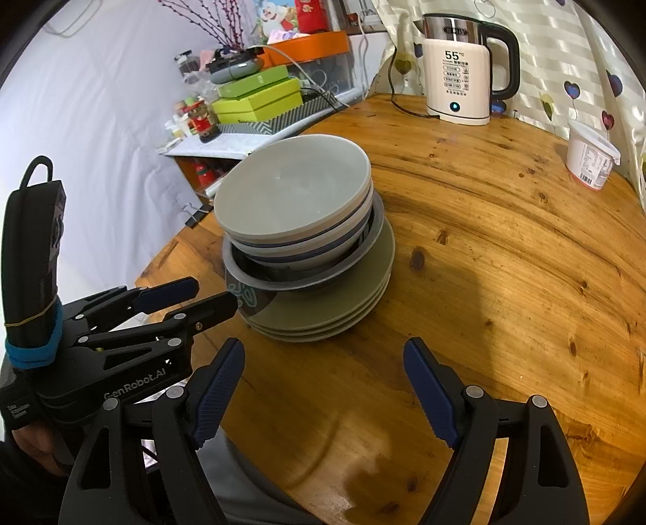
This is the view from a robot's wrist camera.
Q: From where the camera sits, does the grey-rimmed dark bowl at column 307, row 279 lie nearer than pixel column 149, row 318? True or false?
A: True.
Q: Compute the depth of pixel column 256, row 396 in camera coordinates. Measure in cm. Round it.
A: 17
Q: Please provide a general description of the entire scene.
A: A wooden table holds a stack of bowls and plates, with an electric kettle and a small white tub further back. Black gripper jaws with dark blue pads extend into the foreground, and another black gripper device is visible at the left. Behind the table are a patterned curtain, a white cloth and a shelf crowded with assorted items.
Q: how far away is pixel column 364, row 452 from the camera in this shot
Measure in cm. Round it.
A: 13
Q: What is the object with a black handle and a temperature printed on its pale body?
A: An electric kettle.
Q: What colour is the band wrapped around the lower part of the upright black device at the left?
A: The band is blue.
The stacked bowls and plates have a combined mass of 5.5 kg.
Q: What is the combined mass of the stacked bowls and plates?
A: 5.5 kg.
